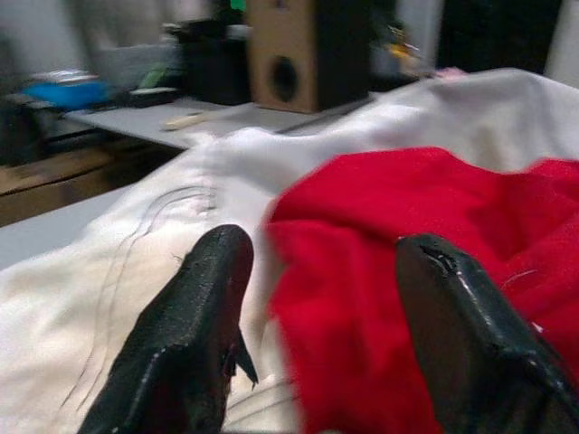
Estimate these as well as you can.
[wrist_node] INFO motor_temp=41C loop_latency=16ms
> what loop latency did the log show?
The loop latency was 16 ms.
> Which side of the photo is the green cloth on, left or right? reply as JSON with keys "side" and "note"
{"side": "right", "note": "the cloth is red, not green"}
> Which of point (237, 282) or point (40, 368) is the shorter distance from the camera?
point (237, 282)
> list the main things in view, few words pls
gripper fingers, fabric, table, speaker-like box, blue item
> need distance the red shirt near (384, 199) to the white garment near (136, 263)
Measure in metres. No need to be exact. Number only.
0.13
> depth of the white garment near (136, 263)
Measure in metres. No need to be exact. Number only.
0.19
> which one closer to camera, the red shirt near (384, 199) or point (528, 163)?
red shirt near (384, 199)
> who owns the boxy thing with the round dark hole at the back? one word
Unknown
